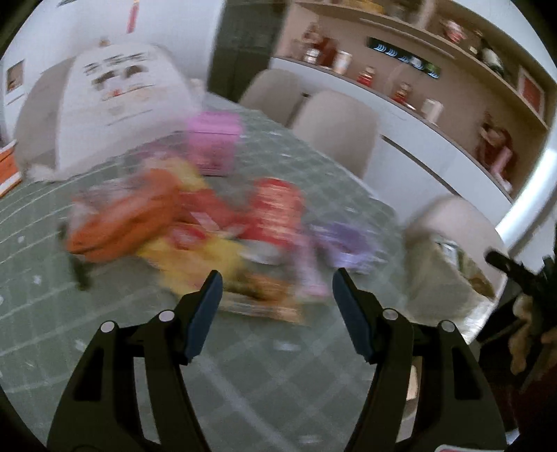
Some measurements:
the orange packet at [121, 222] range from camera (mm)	177
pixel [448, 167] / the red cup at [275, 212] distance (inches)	40
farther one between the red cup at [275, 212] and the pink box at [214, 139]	pink box
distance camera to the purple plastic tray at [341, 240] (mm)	262
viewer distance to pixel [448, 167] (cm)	75
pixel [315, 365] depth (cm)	18
